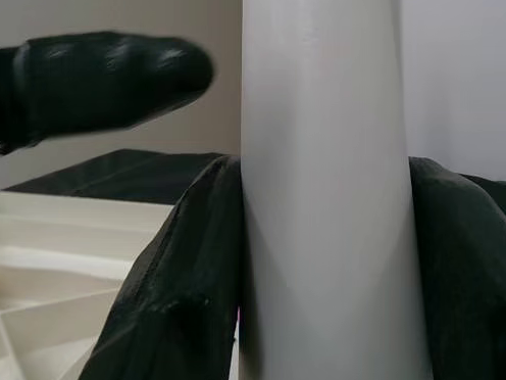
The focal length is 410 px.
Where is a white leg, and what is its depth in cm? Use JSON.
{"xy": [333, 311], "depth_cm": 6.6}
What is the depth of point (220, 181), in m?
0.08
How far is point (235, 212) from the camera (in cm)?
7.2
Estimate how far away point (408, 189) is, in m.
0.07
